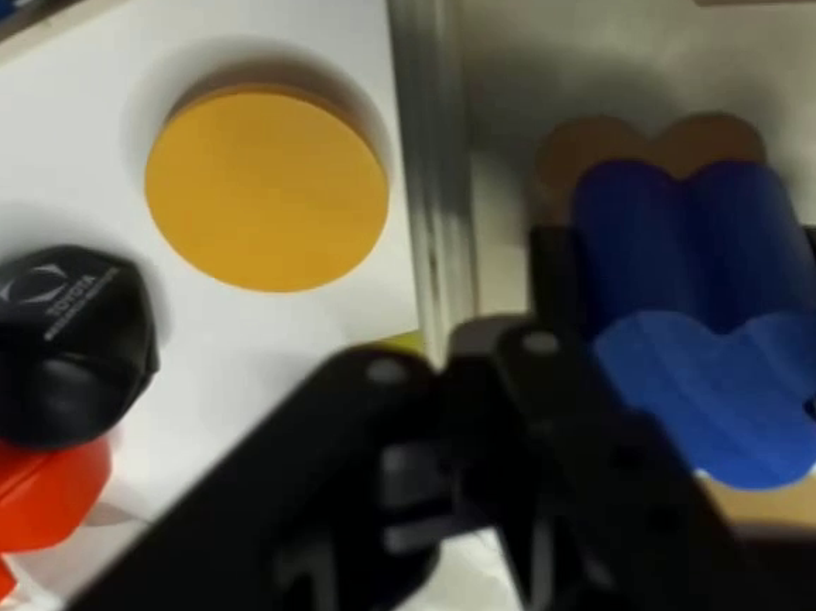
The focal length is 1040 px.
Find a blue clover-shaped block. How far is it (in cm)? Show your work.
Location: (708, 301)
Endpoints: (692, 175), (737, 488)
Size in pixels = √((737 - 692)² + (488 - 175)²) = 316 px
Actual size ≈ 4.8 cm
Distance = focal length · actual size / size in pixels = 1040 · 4.8 / 316 = 15.8 cm
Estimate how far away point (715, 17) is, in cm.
15.7
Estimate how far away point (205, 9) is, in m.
0.292
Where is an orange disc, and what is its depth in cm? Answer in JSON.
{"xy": [268, 192], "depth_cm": 30.4}
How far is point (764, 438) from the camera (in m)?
0.144
